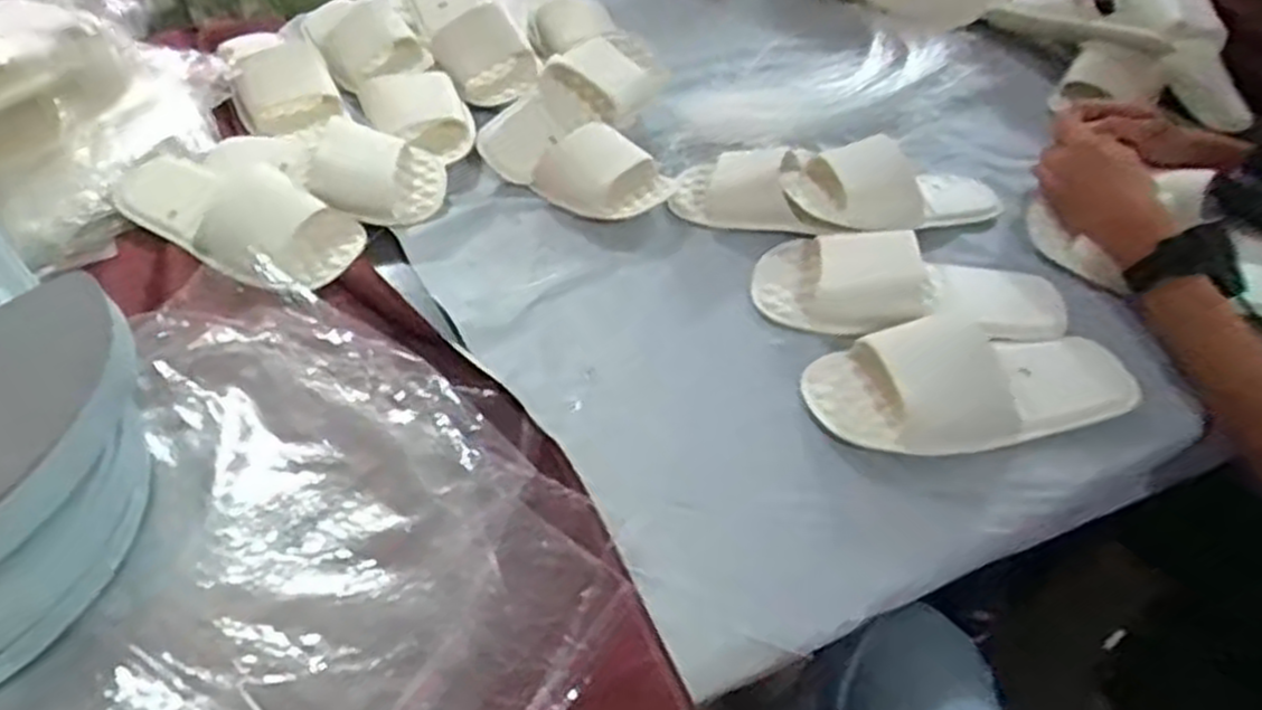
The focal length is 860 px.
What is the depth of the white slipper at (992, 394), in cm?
70.7
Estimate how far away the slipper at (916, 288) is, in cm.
78.2
